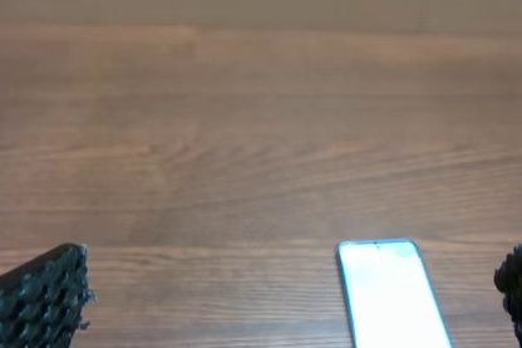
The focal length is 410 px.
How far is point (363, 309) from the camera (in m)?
0.335
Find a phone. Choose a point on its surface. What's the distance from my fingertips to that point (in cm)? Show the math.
Where the fingertips would meet: at (279, 267), depth ≈ 9.5 cm
Phone: at (395, 314), depth ≈ 33.1 cm
Forward = object depth - fingertip depth = 33.1 - 9.5 = 23.6 cm
Right of the fingertips ≈ 9.2 cm
Down from the fingertips ≈ 12.3 cm
Straight-line distance = sqrt(forward^2 + right^2 + down^2) = sqrt(23.6^2 + 9.2^2 + 12.3^2) = 28.2 cm
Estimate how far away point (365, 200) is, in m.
0.418
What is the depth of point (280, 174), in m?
0.433
